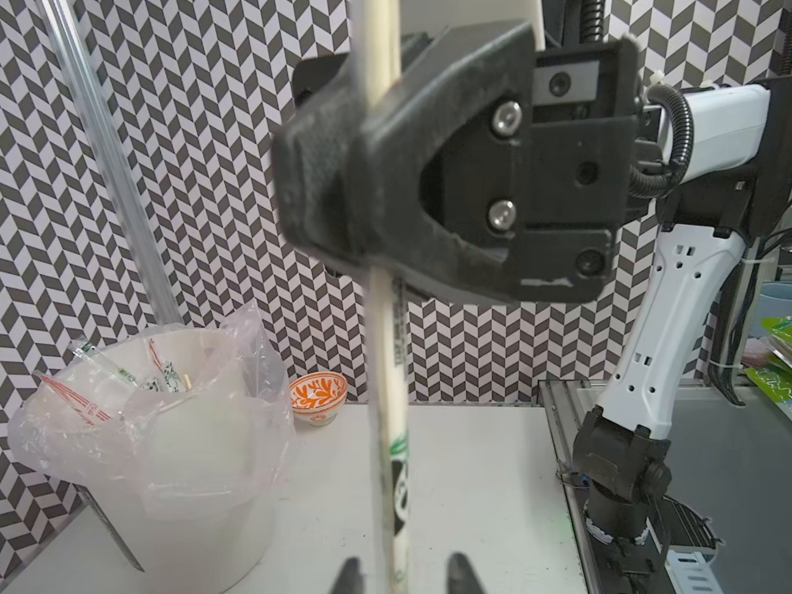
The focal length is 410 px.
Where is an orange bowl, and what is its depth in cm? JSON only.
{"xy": [318, 392], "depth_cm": 72.9}
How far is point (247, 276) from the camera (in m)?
0.74
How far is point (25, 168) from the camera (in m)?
0.56
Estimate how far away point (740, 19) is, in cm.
48.6
